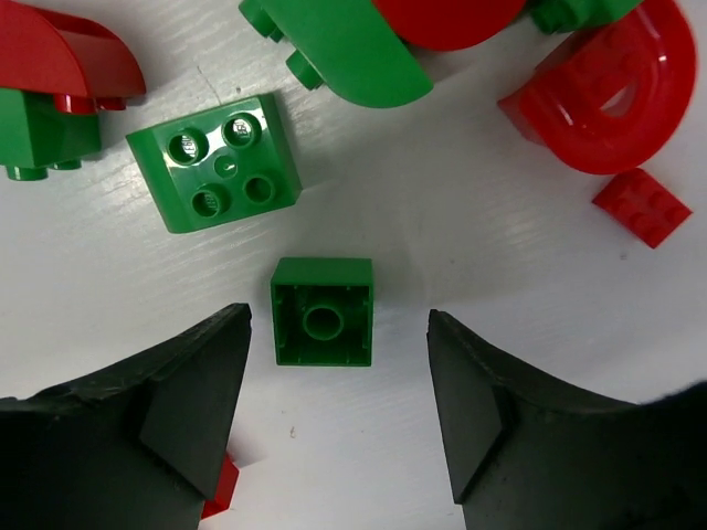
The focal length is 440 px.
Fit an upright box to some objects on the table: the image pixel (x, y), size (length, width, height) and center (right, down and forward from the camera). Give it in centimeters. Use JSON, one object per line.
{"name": "green toy brick", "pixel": [232, 161], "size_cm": [4.3, 3.1, 2.3], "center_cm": [-4.0, -3.0, 13.0]}
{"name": "green toy brick", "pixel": [323, 308], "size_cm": [3.1, 3.1, 2.3], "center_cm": [-1.0, 1.4, 14.8]}

